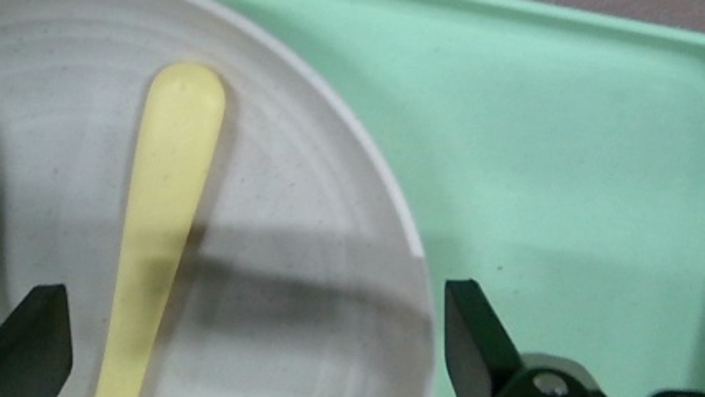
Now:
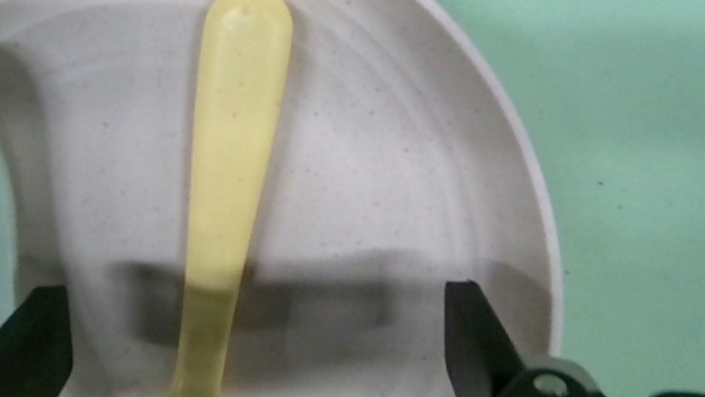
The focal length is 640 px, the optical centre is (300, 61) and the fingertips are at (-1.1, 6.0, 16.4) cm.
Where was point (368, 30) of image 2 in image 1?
[292, 113]
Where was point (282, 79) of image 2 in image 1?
[211, 150]
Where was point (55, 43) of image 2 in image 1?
[18, 95]
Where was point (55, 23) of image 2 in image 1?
[20, 77]
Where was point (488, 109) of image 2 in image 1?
[390, 196]
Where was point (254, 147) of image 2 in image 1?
[181, 207]
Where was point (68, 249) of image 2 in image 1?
[13, 278]
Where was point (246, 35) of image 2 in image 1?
[181, 108]
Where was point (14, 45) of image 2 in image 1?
out of view
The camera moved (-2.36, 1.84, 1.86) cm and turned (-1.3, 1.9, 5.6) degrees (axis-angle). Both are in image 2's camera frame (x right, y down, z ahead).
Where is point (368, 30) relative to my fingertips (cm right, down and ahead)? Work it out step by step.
Same point in image 1: (292, 113)
Lens distortion: small
Corrected for the turn = (292, 113) rotated by (1.3, -1.9, -5.6) degrees = (275, 100)
Disparity in x = 275 - 368 = -93 px
Pixels from centre = 275 - 300 = -25 px
Depth = (focal length × move right - pixels from centre × move ahead) / disparity = (640 × (-2.36) - (-25) × 1.86) / (-93) = (-1510.4 - (-46.5)) / (-93) = -1463.9 / (-93) = 15.7 cm
Right of the camera = (x - centre x) × depth / focal length = (368 - 300) × 15.7 / 640 = 1.7 cm
Down from the camera = (y - centre y) × depth / focal length = (30 - 61) × 15.7 / 640 = -0.8 cm
Offset = (right, down, depth) - fingertips = (1.7, -0.8, 15.7) - (-1.1, 6.0, 16.4) = (2.8, -6.8, -0.7) cm
Between the fingers? no
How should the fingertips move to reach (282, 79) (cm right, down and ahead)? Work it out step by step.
Same point in image 1: (211, 150)
Lens distortion: small
Corrected for the turn = (211, 150) rotated by (1.3, -1.9, -5.6) degrees = (198, 145)
Disparity in x = 198 - 282 = -84 px
Pixels from centre = 198 - 300 = -102 px
Depth = (focal length × move right - pixels from centre × move ahead) / disparity = (640 × (-2.36) - (-102) × 1.86) / (-84) = (-1510.4 - (-189.72)) / (-84) = -1320.68 / (-84) = 15.7 cm
Right of the camera = (x - centre x) × depth / focal length = (282 - 300) × 15.7 / 640 = -0.4 cm
Down from the camera = (y - centre y) × depth / focal length = (79 - 61) × 15.7 / 640 = 0.4 cm
Offset = (right, down, depth) - fingertips = (-0.4, 0.4, 15.7) - (-1.1, 6.0, 16.4) = (0.7, -5.6, -0.7) cm
Between the fingers? no
